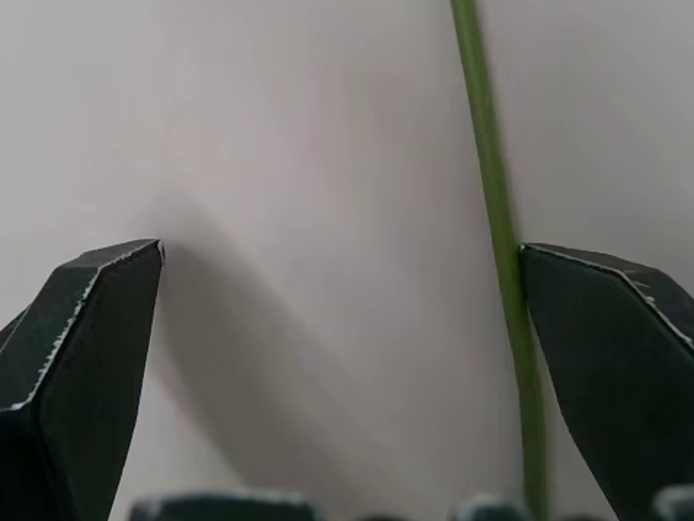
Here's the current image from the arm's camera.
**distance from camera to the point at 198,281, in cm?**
10.4cm

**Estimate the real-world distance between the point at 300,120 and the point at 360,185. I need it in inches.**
0.6in

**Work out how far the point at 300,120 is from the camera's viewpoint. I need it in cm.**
10.2cm

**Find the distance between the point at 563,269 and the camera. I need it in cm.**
8.8cm

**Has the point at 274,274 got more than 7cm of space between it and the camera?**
Yes

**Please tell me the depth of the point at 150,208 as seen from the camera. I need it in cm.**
10.3cm

